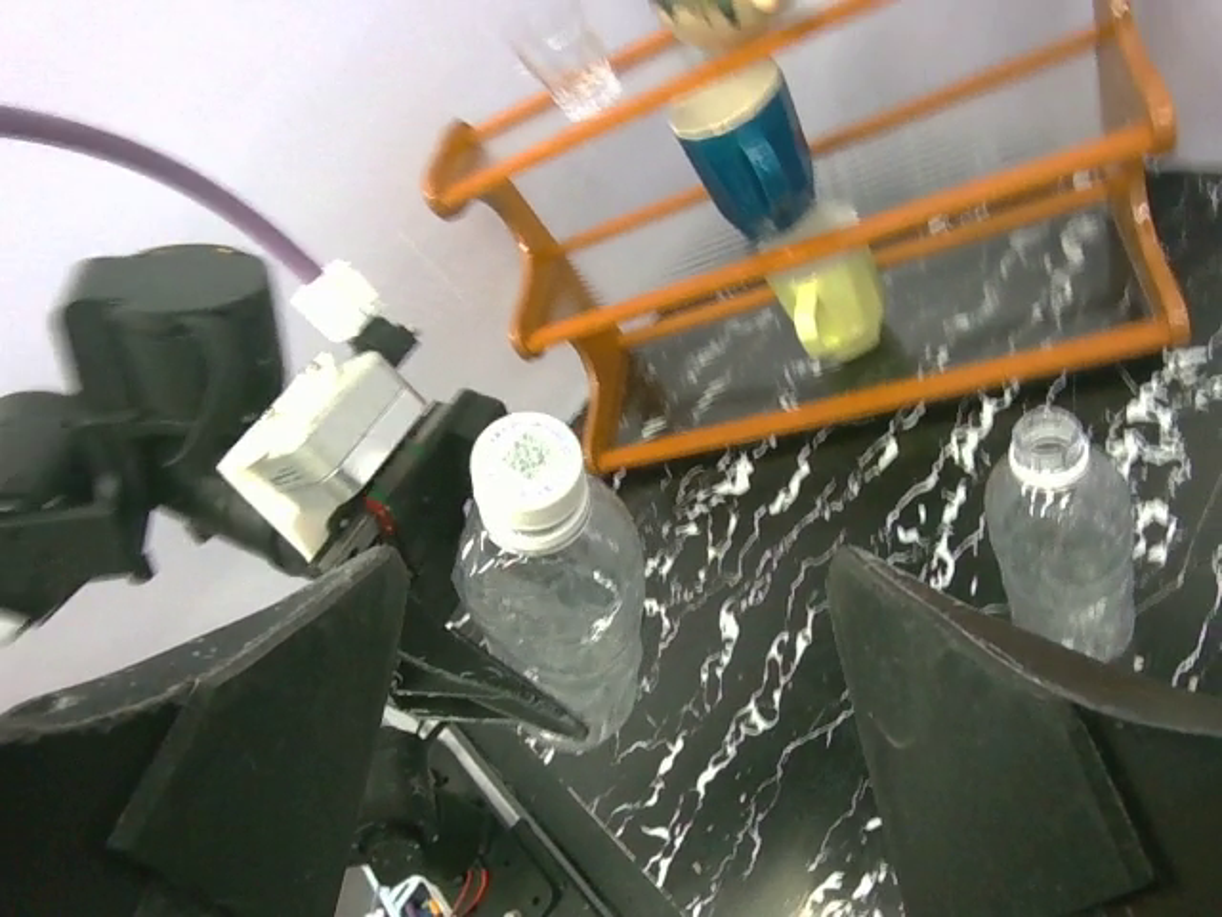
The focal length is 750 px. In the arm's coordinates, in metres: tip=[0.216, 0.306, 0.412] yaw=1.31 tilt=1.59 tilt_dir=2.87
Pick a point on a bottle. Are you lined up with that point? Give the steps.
Bottle: pixel (548, 572)
Going straight down, the gripper lands at: (986, 912)
Error right in the picture ≈ -0.047 m
Error up in the picture ≈ 0.037 m
Picture right, in the arm's axes = (cos(yaw), sin(yaw)) = (cos(1.31), sin(1.31)) = (0.258, 0.966)
Picture up, in the arm's axes = (-sin(yaw), cos(yaw)) = (-0.966, 0.258)
Move = error right × picture right + error up × picture up = -0.047 × (0.258, 0.966) + 0.037 × (-0.966, 0.258) = (-0.048, -0.036) m
Goal = tip + move = (0.216, 0.306) + (-0.048, -0.036) = (0.168, 0.270) m
Length of the move = √((-0.048)² + (-0.036)²) = 0.060 m
Lined up (within 0.02 m)? 0.060 ≥ 0.02, so no
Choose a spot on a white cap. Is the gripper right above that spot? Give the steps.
White cap: pixel (527, 472)
Going straight down, the gripper lands at: (986, 912)
Error right in the picture ≈ -0.030 m
Error up in the picture ≈ 0.042 m
Picture right, in the arm's axes = (cos(yaw), sin(yaw)) = (cos(1.31), sin(1.31)) = (0.258, 0.966)
Picture up, in the arm's axes = (-sin(yaw), cos(yaw)) = (-0.966, 0.258)
Move = error right × picture right + error up × picture up = -0.030 × (0.258, 0.966) + 0.042 × (-0.966, 0.258) = (-0.048, -0.018) m
Goal = tip + move = (0.216, 0.306) + (-0.048, -0.018) = (0.168, 0.288) m
Length of the move = √((-0.048)² + (-0.018)²) = 0.051 m
Lined up (within 0.02 m)? 0.051 ≥ 0.02, so no
